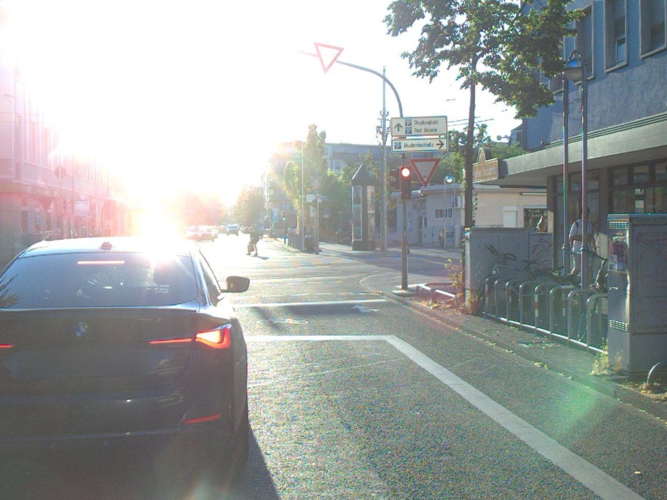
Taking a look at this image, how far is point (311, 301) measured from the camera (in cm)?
1835

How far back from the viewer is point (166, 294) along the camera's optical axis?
4.79m

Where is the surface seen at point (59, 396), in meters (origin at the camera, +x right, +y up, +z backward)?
(-1.45, -0.74, -4.56)

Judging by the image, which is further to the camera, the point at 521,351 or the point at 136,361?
the point at 521,351

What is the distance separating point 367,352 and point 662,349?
3665 millimetres

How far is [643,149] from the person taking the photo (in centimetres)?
1549

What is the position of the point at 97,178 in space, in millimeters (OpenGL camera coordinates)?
(-18533, 5369, -66921)

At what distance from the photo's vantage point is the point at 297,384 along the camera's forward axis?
331 inches

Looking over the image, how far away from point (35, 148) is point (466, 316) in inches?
1479

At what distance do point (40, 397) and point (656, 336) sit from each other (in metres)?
6.44

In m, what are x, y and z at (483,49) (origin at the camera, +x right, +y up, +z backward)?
(2.95, 3.77, -16.28)

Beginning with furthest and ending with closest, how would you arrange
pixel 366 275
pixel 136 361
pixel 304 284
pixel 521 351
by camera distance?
pixel 366 275 → pixel 304 284 → pixel 521 351 → pixel 136 361

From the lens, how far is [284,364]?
9.72 metres

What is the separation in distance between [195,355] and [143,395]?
1.15 ft

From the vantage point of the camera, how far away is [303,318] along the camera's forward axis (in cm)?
1508

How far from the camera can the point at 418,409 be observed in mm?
7375

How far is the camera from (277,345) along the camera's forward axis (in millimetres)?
11478

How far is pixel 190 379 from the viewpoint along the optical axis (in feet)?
15.2

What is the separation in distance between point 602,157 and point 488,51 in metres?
3.24

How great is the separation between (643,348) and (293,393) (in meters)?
3.72

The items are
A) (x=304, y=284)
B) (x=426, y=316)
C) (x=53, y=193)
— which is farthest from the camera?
(x=53, y=193)

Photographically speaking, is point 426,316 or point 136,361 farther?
point 426,316

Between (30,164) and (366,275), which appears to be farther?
(30,164)
